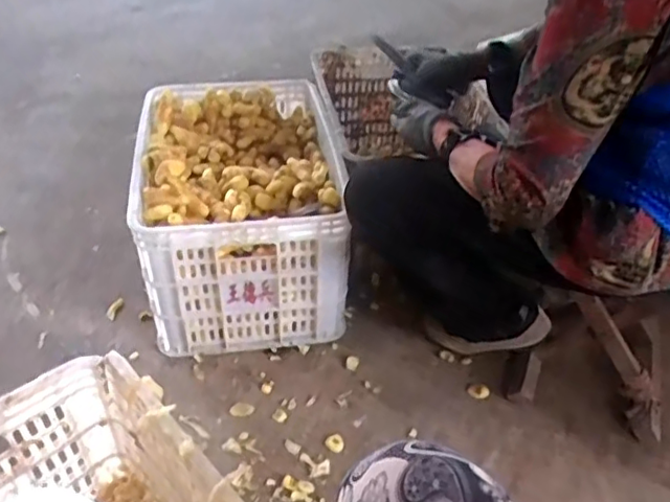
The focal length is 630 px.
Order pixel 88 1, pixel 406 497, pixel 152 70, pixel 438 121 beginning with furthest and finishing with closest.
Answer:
pixel 88 1, pixel 152 70, pixel 438 121, pixel 406 497

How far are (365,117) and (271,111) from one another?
0.249 metres

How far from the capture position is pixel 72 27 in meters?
2.125

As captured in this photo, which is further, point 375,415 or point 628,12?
point 375,415

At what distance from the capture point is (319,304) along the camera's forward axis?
108.3 centimetres

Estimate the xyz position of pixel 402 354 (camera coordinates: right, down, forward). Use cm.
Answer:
(11.9, 18.2, 110.6)

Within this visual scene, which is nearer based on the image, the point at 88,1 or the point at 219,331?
the point at 219,331

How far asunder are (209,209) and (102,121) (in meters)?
0.813

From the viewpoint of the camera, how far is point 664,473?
3.046ft

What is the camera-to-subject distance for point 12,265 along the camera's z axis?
1249 mm

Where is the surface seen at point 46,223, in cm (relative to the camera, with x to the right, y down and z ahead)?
(-61.8, -5.9, 134.3)

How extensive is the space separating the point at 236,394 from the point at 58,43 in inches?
56.51

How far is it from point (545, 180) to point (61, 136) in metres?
1.309

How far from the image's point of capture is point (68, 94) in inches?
68.96

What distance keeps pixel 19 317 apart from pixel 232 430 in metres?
0.476

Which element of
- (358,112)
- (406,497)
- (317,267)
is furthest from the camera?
(358,112)

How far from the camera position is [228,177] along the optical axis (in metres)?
1.081

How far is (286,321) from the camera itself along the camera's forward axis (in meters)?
1.098

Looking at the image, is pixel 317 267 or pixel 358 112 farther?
pixel 358 112

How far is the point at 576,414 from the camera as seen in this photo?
1017 mm

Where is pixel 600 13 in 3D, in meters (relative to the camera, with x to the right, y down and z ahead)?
(0.294, -0.264, 0.693)

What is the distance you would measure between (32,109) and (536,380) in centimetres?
145.8

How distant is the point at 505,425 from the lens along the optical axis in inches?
39.24
